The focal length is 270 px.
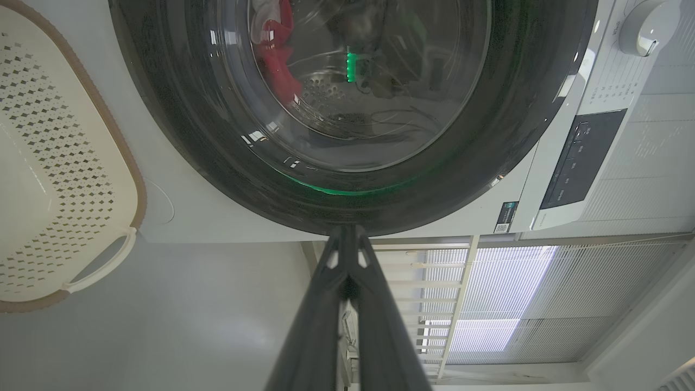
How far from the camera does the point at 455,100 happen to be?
1.061ft

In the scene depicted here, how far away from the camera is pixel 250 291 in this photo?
2.990 feet

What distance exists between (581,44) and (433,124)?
0.167 metres

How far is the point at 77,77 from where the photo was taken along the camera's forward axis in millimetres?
304

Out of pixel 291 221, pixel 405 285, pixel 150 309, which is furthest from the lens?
pixel 405 285

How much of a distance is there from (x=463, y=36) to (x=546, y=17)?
0.261 feet

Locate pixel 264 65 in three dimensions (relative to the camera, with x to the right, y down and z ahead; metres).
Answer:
(-0.117, -0.176, 0.368)

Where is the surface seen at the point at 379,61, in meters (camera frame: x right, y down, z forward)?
(0.043, -0.173, 0.351)

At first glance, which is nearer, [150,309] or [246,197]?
[246,197]

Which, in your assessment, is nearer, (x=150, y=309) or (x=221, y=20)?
(x=221, y=20)

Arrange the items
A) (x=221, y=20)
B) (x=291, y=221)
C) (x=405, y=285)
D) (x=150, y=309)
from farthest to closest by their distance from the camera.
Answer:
1. (x=405, y=285)
2. (x=150, y=309)
3. (x=291, y=221)
4. (x=221, y=20)

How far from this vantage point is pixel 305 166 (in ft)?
1.187

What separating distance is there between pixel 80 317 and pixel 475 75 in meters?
0.666

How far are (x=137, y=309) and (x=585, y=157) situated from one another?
0.795 meters

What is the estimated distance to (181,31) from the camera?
271mm

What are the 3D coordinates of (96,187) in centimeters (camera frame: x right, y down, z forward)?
(-37.0, -0.4, 37.1)

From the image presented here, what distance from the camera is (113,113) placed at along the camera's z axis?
13.98 inches

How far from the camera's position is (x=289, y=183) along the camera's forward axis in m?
0.365

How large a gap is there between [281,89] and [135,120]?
211 mm

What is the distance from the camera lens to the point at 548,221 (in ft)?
1.375

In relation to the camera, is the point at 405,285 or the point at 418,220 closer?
the point at 418,220

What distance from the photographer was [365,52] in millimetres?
349

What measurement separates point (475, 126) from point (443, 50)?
9.9 cm
